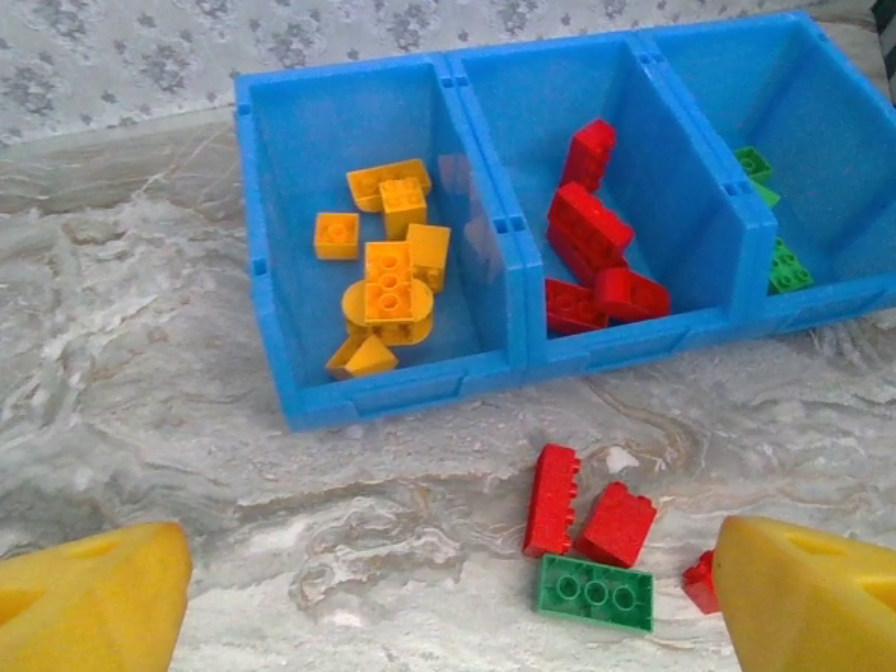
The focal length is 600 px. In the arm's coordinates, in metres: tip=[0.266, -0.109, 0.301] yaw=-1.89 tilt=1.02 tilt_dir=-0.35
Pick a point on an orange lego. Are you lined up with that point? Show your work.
Orange lego: at (336, 229)
Where the gripper would land if it went straight down: (428, 667)
Offset right in the picture ~ -0.076 m
Offset up in the picture ~ 0.296 m
Picture right, in the arm's axes = (cos(yaw), sin(yaw)) = (cos(-1.89), sin(-1.89)) = (-0.314, -0.949)
Picture up, in the arm's axes = (-sin(yaw), cos(yaw)) = (0.949, -0.314)
Move = offset right * picture right + offset up * picture up = -0.076 * (-0.314, -0.949) + 0.296 * (0.949, -0.314) = (0.305, -0.021) m
Goal = tip + move = (0.266, -0.109) + (0.305, -0.021) = (0.571, -0.130) m
Length of the move = sqrt(0.305**2 + (-0.021)**2) = 0.306 m
Lined up (within 0.02 m)? 0.306 >= 0.02, so no
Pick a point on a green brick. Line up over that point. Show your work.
Green brick: at (578, 589)
Where the gripper would land if it went straight down: (428, 667)
Offset right in the picture ~ 0.085 m
Offset up in the picture ~ 0.037 m
Picture right, in the arm's axes = (cos(yaw), sin(yaw)) = (cos(-1.89), sin(-1.89)) = (-0.314, -0.949)
Picture up, in the arm's axes = (-sin(yaw), cos(yaw)) = (0.949, -0.314)
Move = offset right * picture right + offset up * picture up = 0.085 * (-0.314, -0.949) + 0.037 * (0.949, -0.314) = (0.008, -0.092) m
Goal = tip + move = (0.266, -0.109) + (0.008, -0.092) = (0.274, -0.201) m
Length of the move = sqrt(0.008**2 + (-0.092)**2) = 0.092 m
Already lined up (within 0.02 m)? 0.092 >= 0.02, so no
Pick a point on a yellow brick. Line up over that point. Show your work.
Yellow brick: at (427, 241)
Where the gripper would land if it went straight down: (428, 667)
Offset right in the picture ~ -0.005 m
Offset up in the picture ~ 0.273 m
Picture right, in the arm's axes = (cos(yaw), sin(yaw)) = (cos(-1.89), sin(-1.89)) = (-0.314, -0.949)
Picture up, in the arm's axes = (-sin(yaw), cos(yaw)) = (0.949, -0.314)
Move = offset right * picture right + offset up * picture up = -0.005 * (-0.314, -0.949) + 0.273 * (0.949, -0.314) = (0.261, -0.081) m
Goal = tip + move = (0.266, -0.109) + (0.261, -0.081) = (0.527, -0.190) m
Length of the move = sqrt(0.261**2 + (-0.081)**2) = 0.273 m
Already lined up (within 0.02 m)? 0.273 >= 0.02, so no
